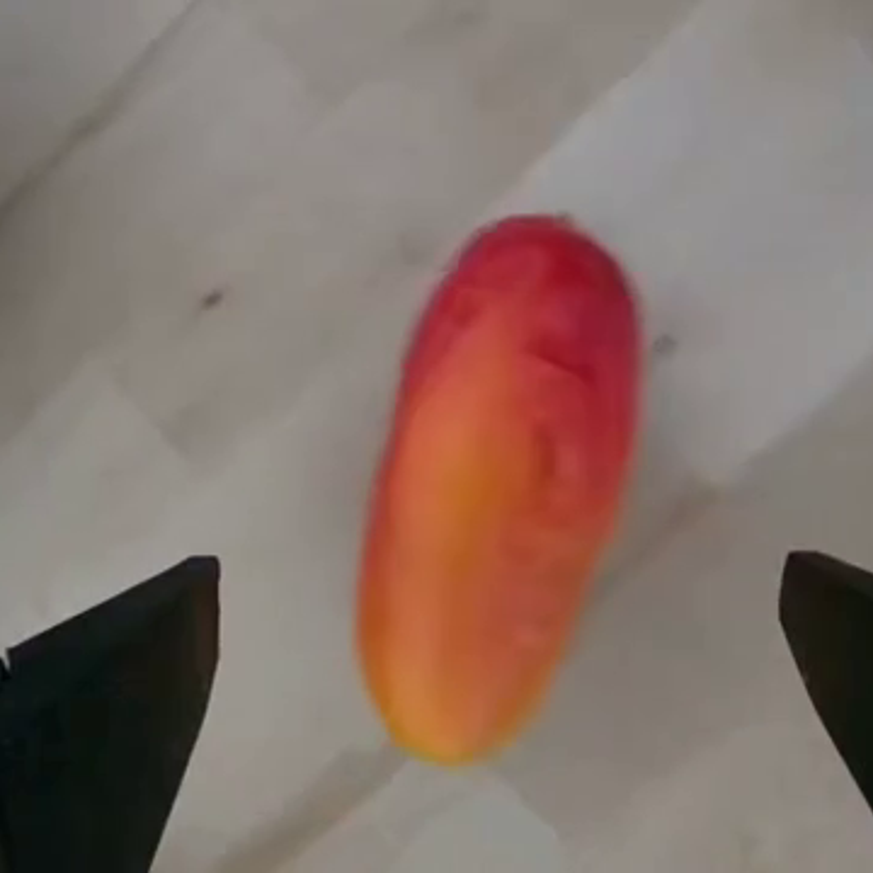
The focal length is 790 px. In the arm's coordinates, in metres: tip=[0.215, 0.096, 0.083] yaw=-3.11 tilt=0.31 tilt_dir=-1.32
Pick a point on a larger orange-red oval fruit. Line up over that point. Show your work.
Larger orange-red oval fruit: at (498, 493)
Going straight down, the gripper lands at: (494, 534)
Error right in the image ≈ 0.001 m
Error up in the image ≈ 0.008 m
Image right, in the arm's axes = (cos(yaw), sin(yaw)) = (cos(-3.11), sin(-3.11)) = (-1.000, -0.032)
Image up, in the arm's axes = (-sin(yaw), cos(yaw)) = (0.032, -1.000)
Move = error right × image right + error up × image up = 0.001 × (-1.000, -0.032) + 0.008 × (0.032, -1.000) = (-0.001, -0.008) m
Target = tip + move = (0.215, 0.096) + (-0.001, -0.008) = (0.214, 0.088) m
Distance to move = √((-0.001)² + (-0.008)²) = 0.008 m
Lined up to begin with (within 0.02 m)? 0.008 < 0.02, so yes
